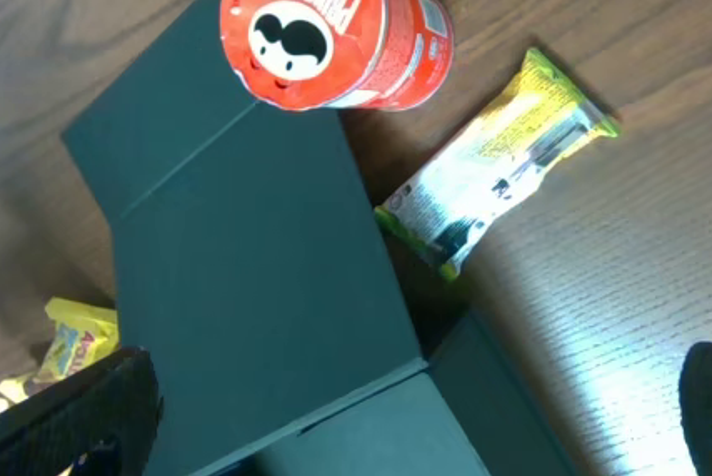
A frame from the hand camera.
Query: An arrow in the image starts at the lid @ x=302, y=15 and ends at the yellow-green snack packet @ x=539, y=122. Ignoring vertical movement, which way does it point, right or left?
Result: Right.
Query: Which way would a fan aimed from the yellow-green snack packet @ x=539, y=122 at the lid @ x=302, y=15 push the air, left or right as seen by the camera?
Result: Left.
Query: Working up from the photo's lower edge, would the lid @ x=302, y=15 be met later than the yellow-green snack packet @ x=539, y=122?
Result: Yes.
